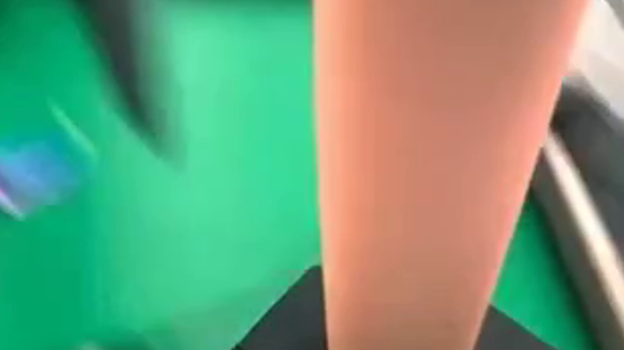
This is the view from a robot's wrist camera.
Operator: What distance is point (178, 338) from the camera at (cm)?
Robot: 32.7 cm
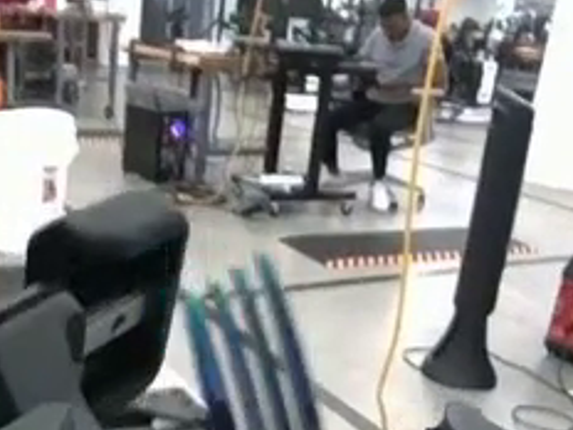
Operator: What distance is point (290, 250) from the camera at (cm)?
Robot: 410.2 cm
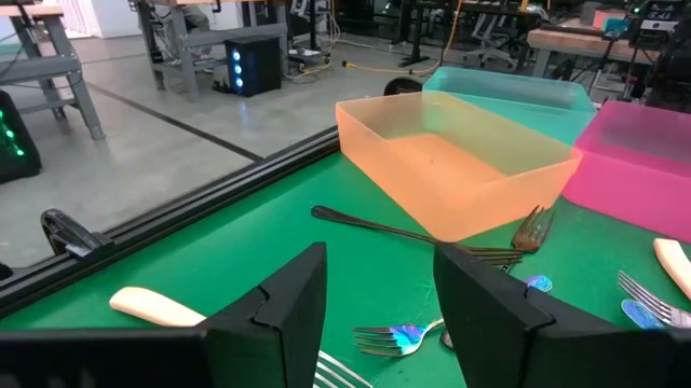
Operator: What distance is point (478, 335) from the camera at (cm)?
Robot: 7.7 cm
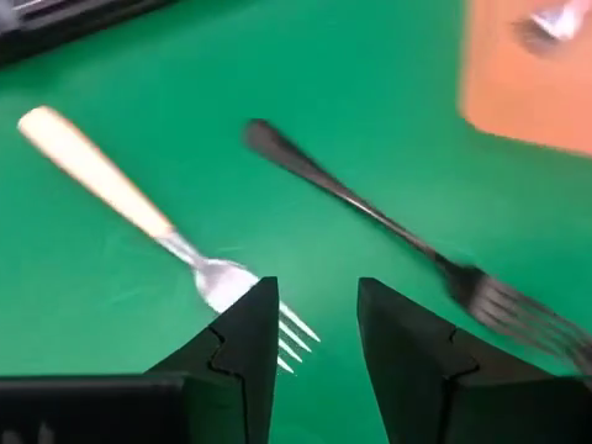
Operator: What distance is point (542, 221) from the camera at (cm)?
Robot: 23.7 cm
